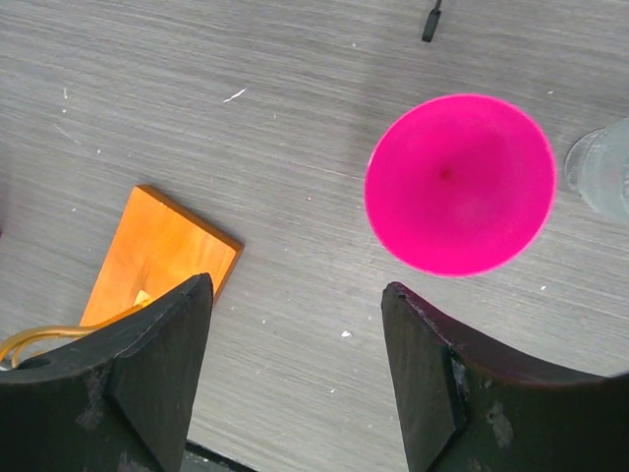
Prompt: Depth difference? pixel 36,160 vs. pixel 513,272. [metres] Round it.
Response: 0.09m.

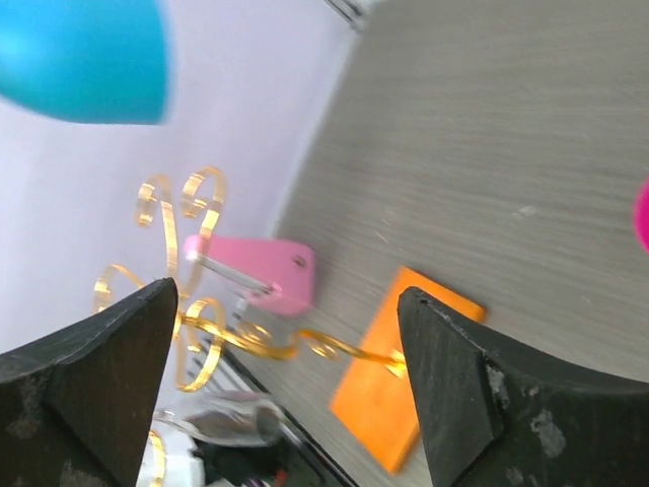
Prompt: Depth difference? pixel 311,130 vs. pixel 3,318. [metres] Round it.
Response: 0.27m.

